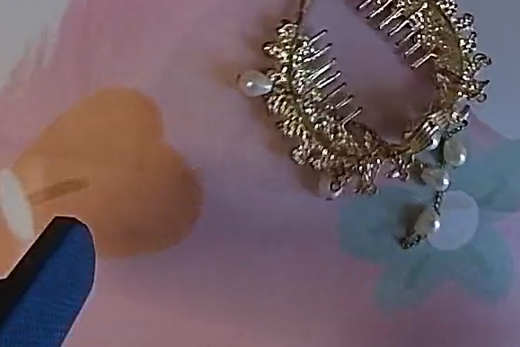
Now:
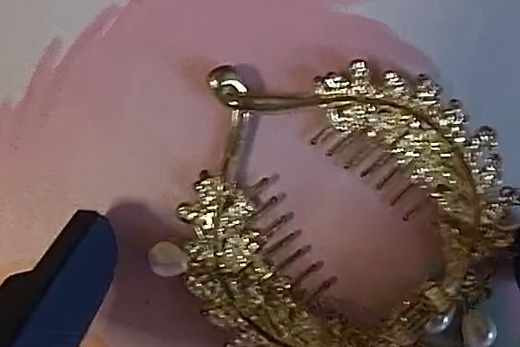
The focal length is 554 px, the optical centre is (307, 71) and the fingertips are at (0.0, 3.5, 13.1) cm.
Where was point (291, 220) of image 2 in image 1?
[337, 61]
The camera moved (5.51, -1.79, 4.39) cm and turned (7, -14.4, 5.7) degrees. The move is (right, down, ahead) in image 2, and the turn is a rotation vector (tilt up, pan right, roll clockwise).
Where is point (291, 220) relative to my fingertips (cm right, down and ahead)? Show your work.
Same point in image 1: (337, 61)
Lens distortion: small
Without the rotation = (337, 61) rotated by (-7, 14.4, -5.7) degrees = (484, 120)
Parallax in x = 484 - 291 = 193 px
Pixels from centre = 484 - 307 = 177 px
Depth = (focal length * move right - pixels from centre * move ahead) / parallax = (554 * 5.51 - 177 * 4.39) / 193 = (3052.54 - 777.03) / 193 = 2275.51 / 193 = 11.8 cm
Right of the camera = (x - centre x) * depth / focal length = (291 - 307) * 11.8 / 554 = -0.3 cm
Down from the camera = (y - centre y) * depth / focal length = (220 - 71) * 11.8 / 554 = 3.2 cm
Offset = (right, down, depth) - fingertips = (-0.3, 3.2, 11.8) - (0.0, 3.5, 13.1) = (-0.3, -0.3, -1.3) cm
Between the fingers? yes
